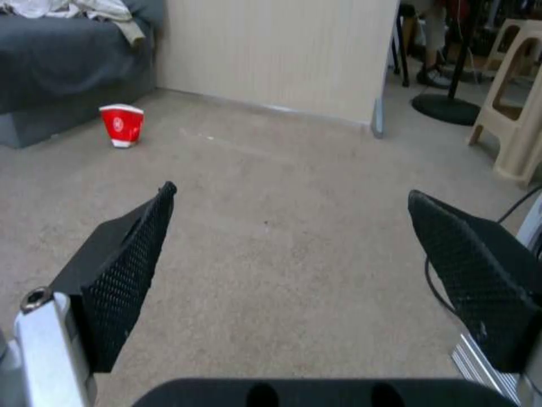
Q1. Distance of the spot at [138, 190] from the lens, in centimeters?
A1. Close to 78.0 centimeters.

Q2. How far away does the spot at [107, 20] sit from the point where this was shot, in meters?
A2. It's 1.132 meters away.

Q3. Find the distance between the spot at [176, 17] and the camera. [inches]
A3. Looks like 53.2 inches.

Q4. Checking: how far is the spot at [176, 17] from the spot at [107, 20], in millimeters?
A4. I get 330 millimeters.

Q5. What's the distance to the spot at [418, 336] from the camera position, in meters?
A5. About 0.500 meters.

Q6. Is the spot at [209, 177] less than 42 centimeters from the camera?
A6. No.

